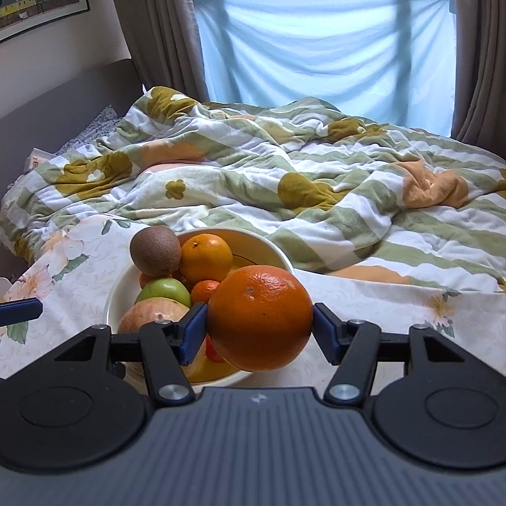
Question: Suppose the kiwi doesn't move. Would the large orange at 259,320 have to travel farther from the camera or closer to the camera to reach it?
Answer: Farther.

Question: Which way must the kiwi move to reach the large orange at 259,320, left or right?
Answer: Right.

Question: In comparison to the white bowl at 250,248, how is the large orange at 259,320 placed relative to the camera: farther or closer?
Answer: Closer.

Question: Which horizontal direction in the frame leads the kiwi to the white bowl at 250,248?
Answer: Right.

Question: Is the width of the large orange at 259,320 too great for fingers that open to 3 cm? (yes/no)
Answer: Yes.

